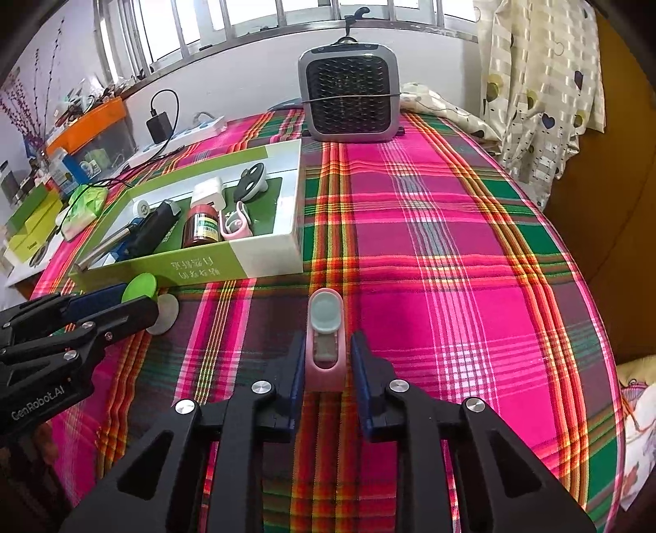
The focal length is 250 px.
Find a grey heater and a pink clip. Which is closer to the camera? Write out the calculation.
Grey heater: pixel (349, 80), depth ≈ 21.8 cm
Pink clip: pixel (324, 335), depth ≈ 11.0 cm
Compare the depths: 11.0 < 21.8
Closer to the camera: pink clip
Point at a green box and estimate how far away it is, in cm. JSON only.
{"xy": [274, 249], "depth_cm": 14.2}
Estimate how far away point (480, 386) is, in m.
0.101
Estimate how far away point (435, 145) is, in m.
0.272
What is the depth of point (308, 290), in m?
0.152
